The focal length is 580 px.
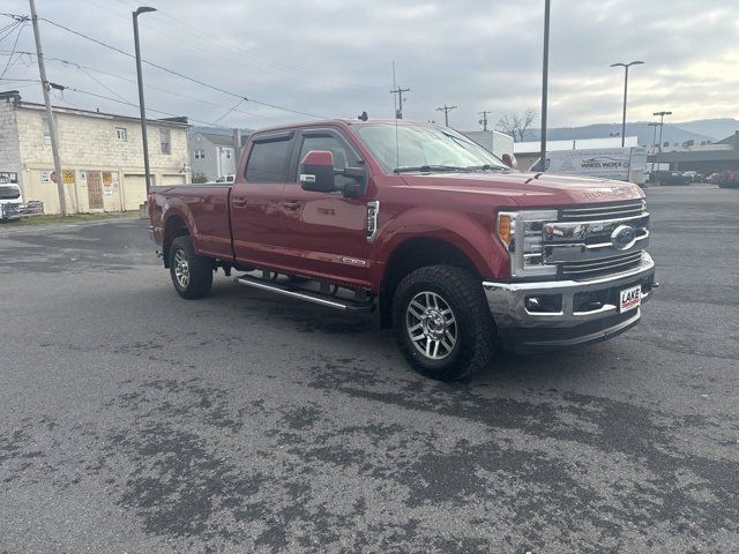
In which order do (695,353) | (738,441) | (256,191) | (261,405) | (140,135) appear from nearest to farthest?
(738,441)
(261,405)
(695,353)
(256,191)
(140,135)

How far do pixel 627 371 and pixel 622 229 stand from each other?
1.24 m

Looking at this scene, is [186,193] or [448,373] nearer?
[448,373]

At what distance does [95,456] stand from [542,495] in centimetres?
257

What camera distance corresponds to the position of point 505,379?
4574 mm

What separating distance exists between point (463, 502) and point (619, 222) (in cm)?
246

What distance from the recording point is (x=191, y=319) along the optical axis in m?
6.81

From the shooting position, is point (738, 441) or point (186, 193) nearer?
point (738, 441)

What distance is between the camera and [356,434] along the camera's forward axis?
3693mm

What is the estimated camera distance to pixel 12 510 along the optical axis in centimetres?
292

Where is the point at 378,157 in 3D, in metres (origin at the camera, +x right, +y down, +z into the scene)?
(0.08, -1.04, 5.07)

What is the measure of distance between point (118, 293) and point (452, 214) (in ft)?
20.1

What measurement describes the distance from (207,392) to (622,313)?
10.4 feet

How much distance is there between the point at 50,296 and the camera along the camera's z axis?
27.8 ft

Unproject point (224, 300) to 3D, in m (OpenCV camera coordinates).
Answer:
(-1.95, 0.32, 7.82)

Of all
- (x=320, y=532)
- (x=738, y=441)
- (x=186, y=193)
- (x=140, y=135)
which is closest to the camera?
(x=320, y=532)

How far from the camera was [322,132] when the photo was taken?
18.5ft

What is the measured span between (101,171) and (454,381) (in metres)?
34.7

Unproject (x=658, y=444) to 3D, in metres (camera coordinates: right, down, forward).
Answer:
(1.72, 1.00, 3.46)

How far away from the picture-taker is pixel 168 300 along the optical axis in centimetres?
794

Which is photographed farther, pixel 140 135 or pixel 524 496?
pixel 140 135

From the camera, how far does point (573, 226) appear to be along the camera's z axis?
3.96 metres

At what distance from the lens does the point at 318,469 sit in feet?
10.7
